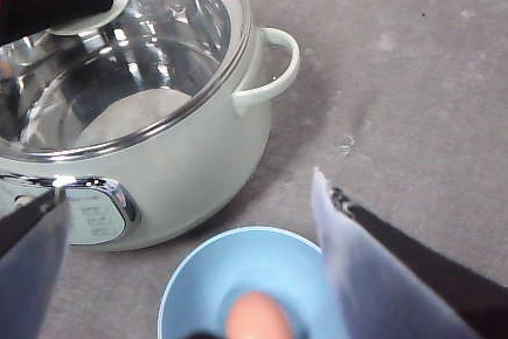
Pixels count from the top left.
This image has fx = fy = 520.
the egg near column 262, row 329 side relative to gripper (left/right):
Right.
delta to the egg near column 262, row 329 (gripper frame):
Right 4.1 centimetres, down 17.8 centimetres, forward 13.5 centimetres.
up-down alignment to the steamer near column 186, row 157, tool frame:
Down 9.1 centimetres.
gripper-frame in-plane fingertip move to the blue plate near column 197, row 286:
Right 0.2 centimetres, down 17.4 centimetres.
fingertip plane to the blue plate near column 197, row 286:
16.7 centimetres.
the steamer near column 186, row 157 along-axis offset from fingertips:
19.5 centimetres.
